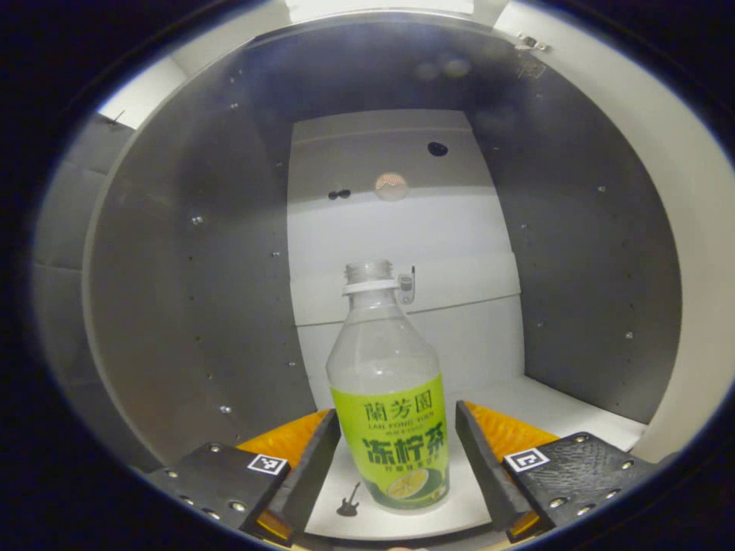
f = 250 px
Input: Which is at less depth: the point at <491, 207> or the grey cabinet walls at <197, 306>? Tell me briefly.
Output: It's the grey cabinet walls at <197, 306>.
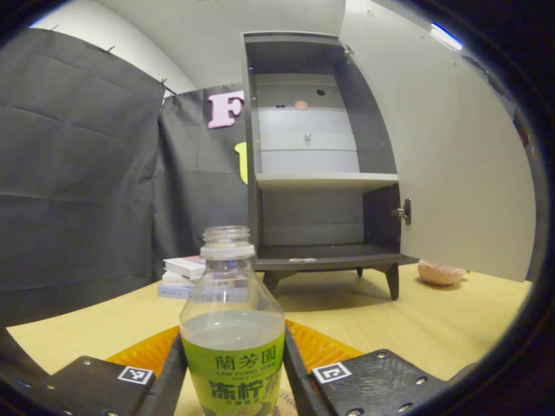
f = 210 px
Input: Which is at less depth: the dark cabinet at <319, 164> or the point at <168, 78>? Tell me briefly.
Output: It's the dark cabinet at <319, 164>.
